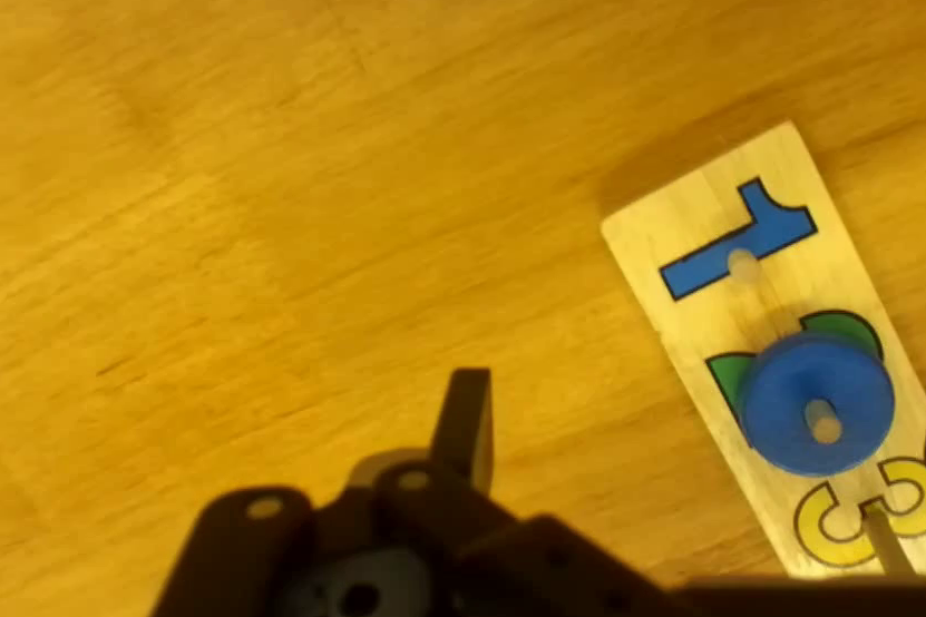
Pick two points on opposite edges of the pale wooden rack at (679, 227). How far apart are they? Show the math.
Real size ≈ 5.7 cm
Opposite edges: (721, 452), (907, 356)
Size in pixels = sqrt((907 - 721)^2 + (452 - 356)^2) = 209 px
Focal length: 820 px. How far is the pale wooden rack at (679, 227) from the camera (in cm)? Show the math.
Depth = focal length * real size / size in pixels = 820 * 5.7 / 209 = 22.4 cm
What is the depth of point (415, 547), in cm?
10.3
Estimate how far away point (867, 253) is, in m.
0.218
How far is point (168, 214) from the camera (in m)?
0.231
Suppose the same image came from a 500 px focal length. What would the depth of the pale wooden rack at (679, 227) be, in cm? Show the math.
Depth = focal length * real size / size in pixels = 500 * 5.7 / 209 = 13.6 cm
